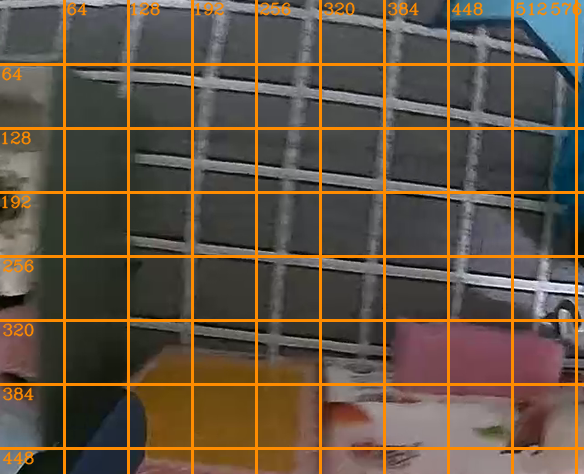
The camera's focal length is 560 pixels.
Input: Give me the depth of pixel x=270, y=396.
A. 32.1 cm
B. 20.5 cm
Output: B
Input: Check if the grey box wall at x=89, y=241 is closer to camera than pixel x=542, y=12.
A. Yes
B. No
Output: A
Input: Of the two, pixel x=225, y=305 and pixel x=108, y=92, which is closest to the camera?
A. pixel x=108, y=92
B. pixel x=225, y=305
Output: A
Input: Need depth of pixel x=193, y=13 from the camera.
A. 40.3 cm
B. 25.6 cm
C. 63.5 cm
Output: B
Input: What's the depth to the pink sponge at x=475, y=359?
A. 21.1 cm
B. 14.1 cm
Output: A
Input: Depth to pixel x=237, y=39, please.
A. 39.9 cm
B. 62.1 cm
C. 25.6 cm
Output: C
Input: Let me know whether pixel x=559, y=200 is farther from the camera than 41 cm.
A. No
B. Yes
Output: A
